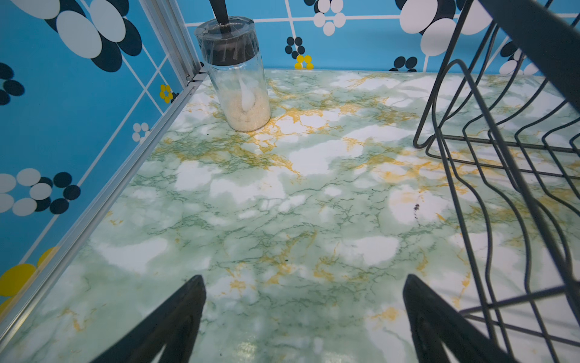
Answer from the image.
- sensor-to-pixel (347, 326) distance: 5.9 inches.
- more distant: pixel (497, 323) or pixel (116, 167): Pixel (116, 167).
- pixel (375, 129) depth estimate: 10.8 inches.
